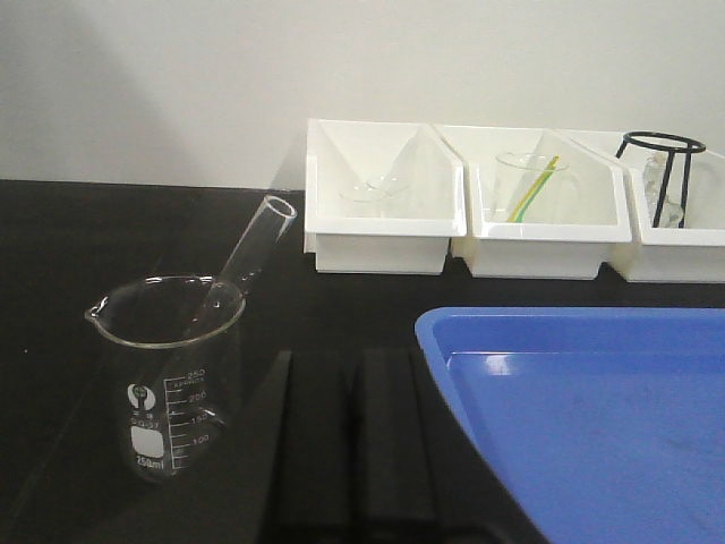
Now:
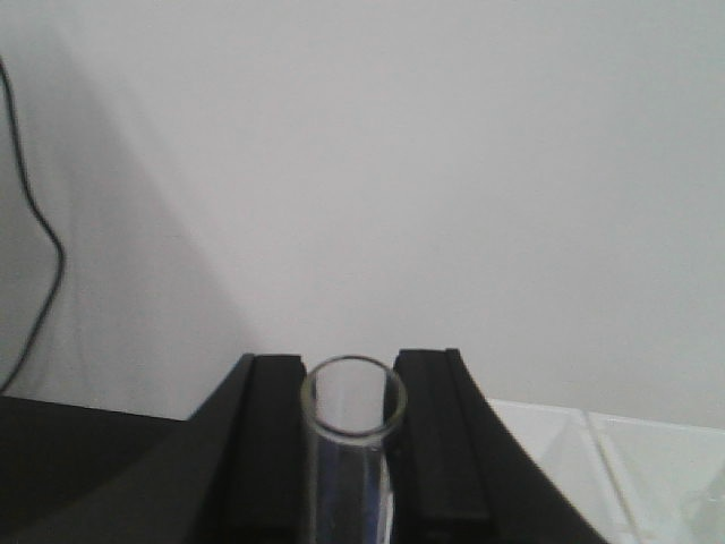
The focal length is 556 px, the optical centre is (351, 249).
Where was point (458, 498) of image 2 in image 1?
on the gripper
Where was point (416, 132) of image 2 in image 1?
out of view
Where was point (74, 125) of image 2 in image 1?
out of view
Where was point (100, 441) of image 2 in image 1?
[16, 193]
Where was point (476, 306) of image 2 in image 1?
[352, 47]
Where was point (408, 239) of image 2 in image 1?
out of view
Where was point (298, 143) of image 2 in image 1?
out of view
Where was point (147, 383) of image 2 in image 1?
[54, 147]
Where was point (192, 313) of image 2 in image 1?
[89, 71]
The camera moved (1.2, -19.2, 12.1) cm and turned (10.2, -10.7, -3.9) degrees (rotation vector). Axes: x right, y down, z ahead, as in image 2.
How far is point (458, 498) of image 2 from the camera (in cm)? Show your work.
Same point in image 1: it moves with the camera, so can't triangulate
Depth ~ 7.4 cm
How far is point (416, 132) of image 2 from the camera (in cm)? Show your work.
Same point in image 1: out of view, so can't triangulate
Depth ~ 59.7 cm
